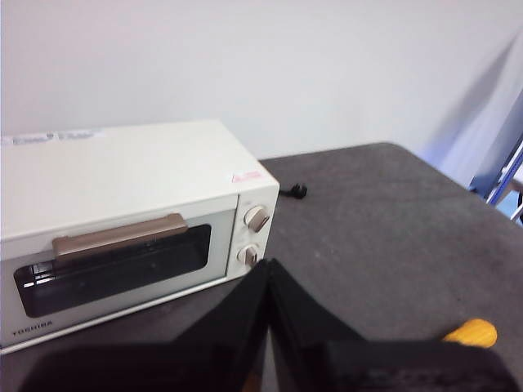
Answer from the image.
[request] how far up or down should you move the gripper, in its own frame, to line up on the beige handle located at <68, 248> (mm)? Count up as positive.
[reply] -106
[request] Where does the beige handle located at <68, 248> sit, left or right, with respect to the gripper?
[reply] left
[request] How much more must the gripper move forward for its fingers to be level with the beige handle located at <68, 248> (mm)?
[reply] 222
